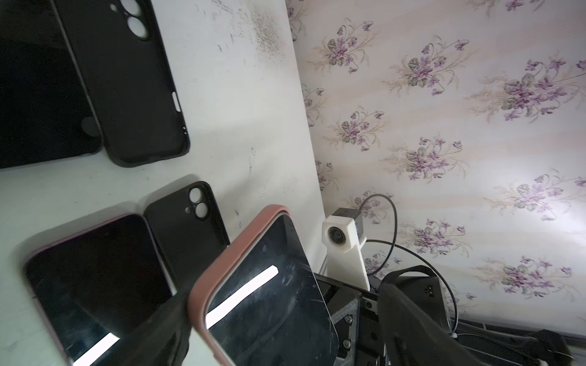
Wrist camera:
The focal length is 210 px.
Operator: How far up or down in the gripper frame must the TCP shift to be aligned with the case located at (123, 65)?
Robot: Up: 9.1 cm
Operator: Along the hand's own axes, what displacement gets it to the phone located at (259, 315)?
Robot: Left: 1.5 cm / down: 2.5 cm / forward: 0.8 cm
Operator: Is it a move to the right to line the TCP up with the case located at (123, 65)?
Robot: No
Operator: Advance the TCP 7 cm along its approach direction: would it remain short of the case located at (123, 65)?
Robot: Yes
